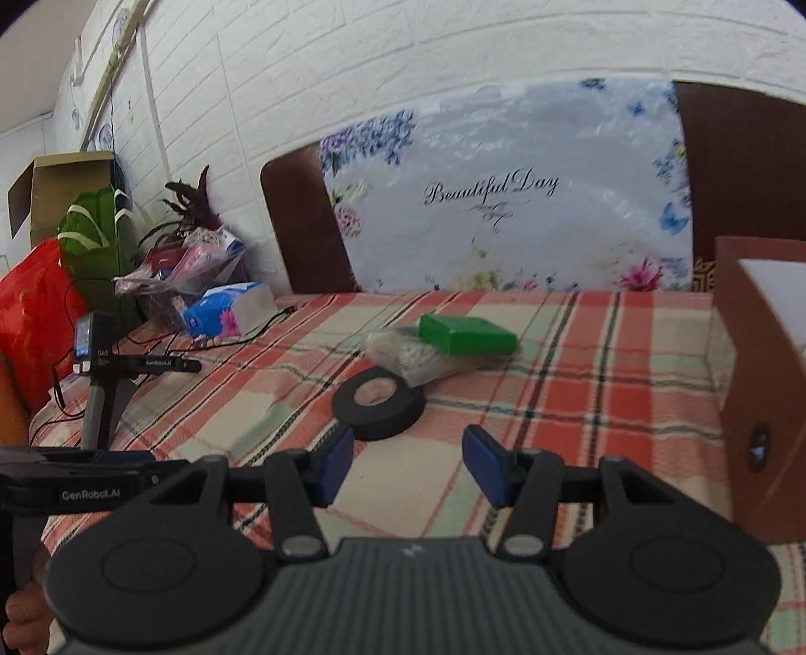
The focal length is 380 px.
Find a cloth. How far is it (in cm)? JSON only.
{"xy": [605, 374], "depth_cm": 27.0}
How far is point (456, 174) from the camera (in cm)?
42.1
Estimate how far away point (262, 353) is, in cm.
45.9
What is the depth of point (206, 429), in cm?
33.7
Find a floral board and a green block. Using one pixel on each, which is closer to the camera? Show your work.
Floral board: pixel (547, 185), depth: about 37.7 cm
Green block: pixel (454, 335), depth: about 27.4 cm
Comparison: 27.4 < 37.7
Closer to the camera: green block
